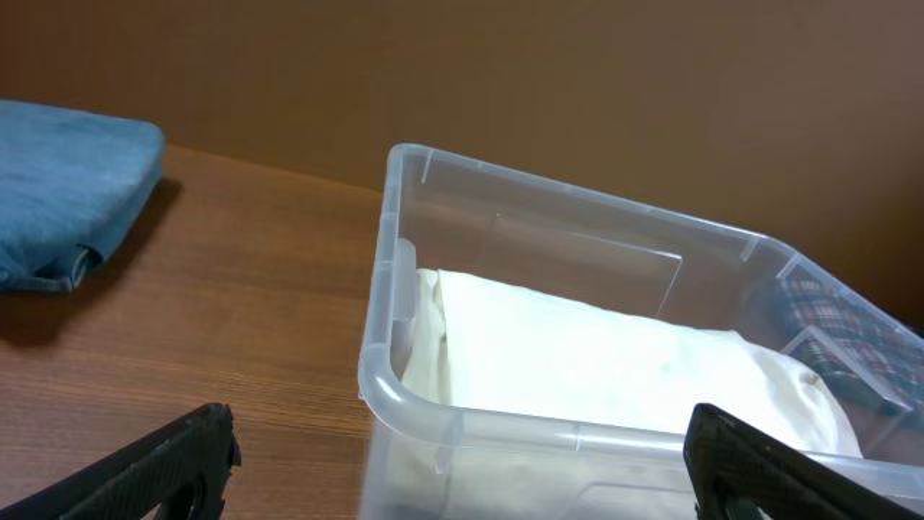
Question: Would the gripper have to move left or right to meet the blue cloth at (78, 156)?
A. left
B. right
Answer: A.

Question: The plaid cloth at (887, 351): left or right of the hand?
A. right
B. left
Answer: A.

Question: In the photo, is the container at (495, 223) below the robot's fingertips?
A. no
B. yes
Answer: A.

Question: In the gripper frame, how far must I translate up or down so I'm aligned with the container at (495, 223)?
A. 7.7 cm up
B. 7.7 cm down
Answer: B.

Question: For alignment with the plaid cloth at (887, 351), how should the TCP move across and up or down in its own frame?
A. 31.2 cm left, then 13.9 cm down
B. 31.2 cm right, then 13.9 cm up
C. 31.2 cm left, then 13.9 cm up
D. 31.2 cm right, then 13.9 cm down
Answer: D.

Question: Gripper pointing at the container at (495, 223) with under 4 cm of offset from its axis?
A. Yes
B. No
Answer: B.

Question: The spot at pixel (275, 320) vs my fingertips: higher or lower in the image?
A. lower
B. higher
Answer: B.

